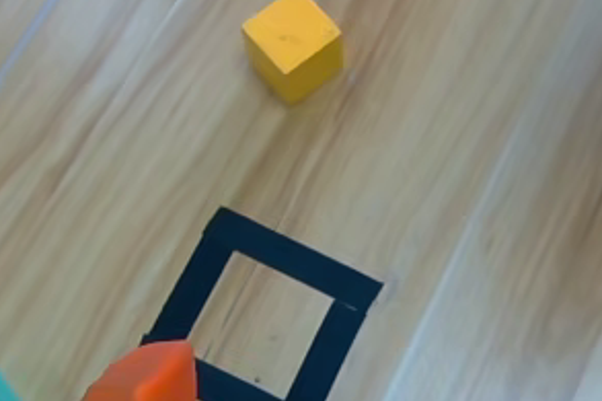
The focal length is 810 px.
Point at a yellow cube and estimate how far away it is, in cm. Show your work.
Pixel: (294, 42)
Endpoints: (266, 9), (324, 84)
Span in the image = √((324 − 266)² + (84 − 9)²) = 95 px
Actual span ≈ 5.1 cm
Depth = focal length × actual span ÷ span in the image = 810 × 5.1 ÷ 95 = 43.5 cm
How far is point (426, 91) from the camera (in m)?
0.475
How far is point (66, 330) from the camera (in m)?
0.436
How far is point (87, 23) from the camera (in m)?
0.479
